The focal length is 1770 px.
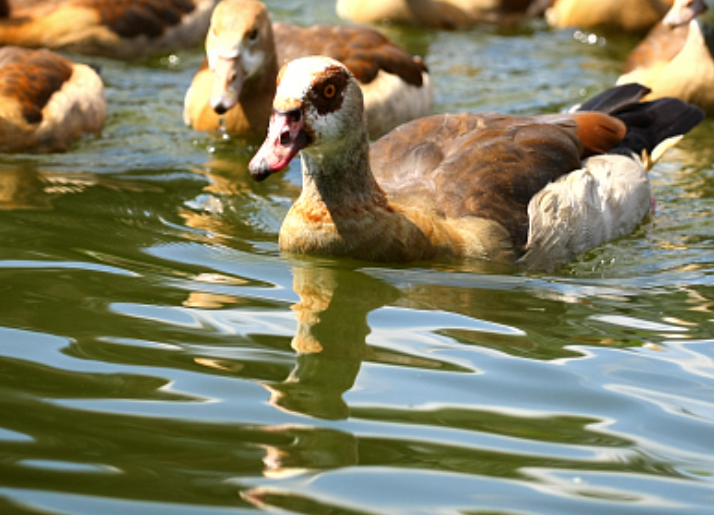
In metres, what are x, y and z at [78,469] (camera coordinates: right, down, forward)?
(-1.04, 0.79, 6.72)

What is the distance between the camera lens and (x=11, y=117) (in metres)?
10.9

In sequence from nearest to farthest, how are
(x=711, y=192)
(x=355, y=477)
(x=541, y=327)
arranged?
(x=355, y=477) → (x=541, y=327) → (x=711, y=192)

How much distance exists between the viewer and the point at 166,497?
6.54 meters

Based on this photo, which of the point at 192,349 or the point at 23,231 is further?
the point at 23,231

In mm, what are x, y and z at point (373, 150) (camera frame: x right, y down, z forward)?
(95, -610, 10077)

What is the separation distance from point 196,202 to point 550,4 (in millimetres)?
5460

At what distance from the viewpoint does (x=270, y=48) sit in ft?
36.3

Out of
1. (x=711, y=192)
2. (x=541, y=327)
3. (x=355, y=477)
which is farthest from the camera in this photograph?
(x=711, y=192)

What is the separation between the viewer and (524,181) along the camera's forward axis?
926 cm

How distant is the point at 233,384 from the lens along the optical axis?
7.49 meters

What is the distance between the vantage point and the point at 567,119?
995 cm

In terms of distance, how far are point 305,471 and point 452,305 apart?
1.93 metres

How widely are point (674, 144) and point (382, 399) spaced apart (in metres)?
4.83

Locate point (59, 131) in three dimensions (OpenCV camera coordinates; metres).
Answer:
(-1.85, -0.78, 11.06)

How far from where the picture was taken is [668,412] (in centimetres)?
732

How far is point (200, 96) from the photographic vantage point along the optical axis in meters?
11.3

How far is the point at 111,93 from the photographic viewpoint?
1248cm

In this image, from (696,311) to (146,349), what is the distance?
2.61 m

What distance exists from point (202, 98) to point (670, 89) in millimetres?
3199

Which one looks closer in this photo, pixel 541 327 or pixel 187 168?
pixel 541 327

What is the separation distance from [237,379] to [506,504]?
1505 mm

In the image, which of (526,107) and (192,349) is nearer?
(192,349)
